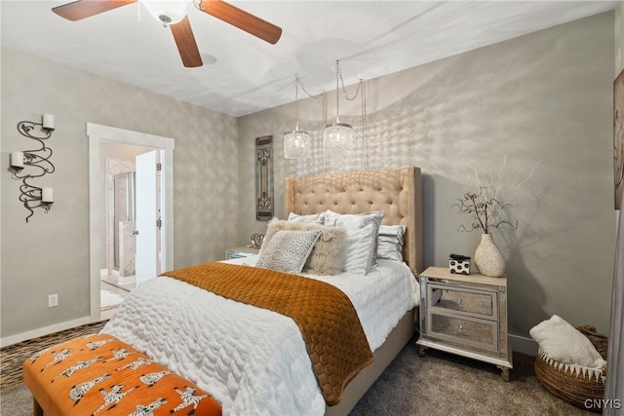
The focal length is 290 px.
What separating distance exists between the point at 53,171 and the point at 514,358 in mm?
4492

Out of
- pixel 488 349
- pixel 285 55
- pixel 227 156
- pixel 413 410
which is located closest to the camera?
pixel 413 410

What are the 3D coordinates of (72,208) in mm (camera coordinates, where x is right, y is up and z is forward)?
(-2455, -10, 2957)

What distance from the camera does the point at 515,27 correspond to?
2350 millimetres

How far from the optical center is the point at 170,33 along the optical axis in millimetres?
2408

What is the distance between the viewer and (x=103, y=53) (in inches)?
106

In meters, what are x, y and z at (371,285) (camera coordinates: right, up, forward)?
(0.42, -0.55, 2.02)

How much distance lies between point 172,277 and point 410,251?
2042 mm

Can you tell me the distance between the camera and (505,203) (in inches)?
98.5

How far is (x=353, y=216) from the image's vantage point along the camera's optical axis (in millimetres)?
2725

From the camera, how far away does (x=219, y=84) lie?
133 inches

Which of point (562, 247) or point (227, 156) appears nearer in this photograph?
point (562, 247)

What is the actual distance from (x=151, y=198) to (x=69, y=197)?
3.58ft

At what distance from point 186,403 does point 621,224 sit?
1.87 m

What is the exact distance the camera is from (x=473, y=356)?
84.2 inches

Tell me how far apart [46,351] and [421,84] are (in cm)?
354

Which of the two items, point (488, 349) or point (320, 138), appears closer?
point (488, 349)

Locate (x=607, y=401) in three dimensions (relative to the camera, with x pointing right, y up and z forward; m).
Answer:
(1.25, -0.82, 1.22)

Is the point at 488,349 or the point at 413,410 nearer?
the point at 413,410

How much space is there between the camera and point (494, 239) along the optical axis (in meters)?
2.54

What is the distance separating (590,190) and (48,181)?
15.4 ft

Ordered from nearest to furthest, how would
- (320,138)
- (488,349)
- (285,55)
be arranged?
1. (488,349)
2. (285,55)
3. (320,138)

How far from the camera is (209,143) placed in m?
4.21
